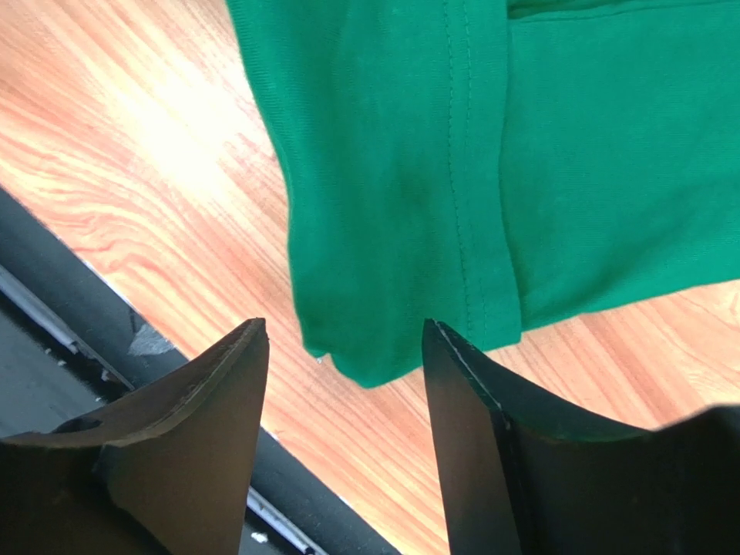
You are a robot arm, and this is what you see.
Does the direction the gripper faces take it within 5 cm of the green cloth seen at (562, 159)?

no

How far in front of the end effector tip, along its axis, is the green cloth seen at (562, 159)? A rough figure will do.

6 cm

